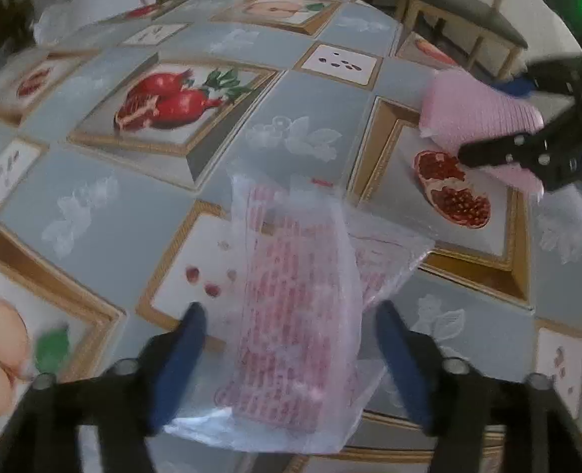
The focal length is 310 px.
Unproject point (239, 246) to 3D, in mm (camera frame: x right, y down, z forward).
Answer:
(-25, 5, 147)

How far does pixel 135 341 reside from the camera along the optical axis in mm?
120

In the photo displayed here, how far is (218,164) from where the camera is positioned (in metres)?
0.171

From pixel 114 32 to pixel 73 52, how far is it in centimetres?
5.8

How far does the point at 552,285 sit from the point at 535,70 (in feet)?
0.557

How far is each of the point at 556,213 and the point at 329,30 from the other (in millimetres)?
275

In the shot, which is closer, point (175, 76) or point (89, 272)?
point (89, 272)

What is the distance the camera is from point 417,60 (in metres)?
0.250

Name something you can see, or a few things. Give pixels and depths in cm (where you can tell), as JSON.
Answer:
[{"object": "fruit-print tablecloth", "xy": [100, 222], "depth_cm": 14.7}, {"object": "clear plastic bag", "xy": [291, 312]}]

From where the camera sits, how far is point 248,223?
0.496 ft

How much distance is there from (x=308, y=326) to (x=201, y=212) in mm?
80

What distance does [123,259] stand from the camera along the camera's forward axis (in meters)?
0.139

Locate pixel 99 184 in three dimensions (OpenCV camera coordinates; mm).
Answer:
(-116, -31, 159)

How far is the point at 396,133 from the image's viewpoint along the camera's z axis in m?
0.195

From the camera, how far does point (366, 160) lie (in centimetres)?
18.0

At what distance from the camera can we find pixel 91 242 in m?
0.141

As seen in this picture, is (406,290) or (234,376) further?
(406,290)

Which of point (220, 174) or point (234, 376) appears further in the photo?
point (220, 174)
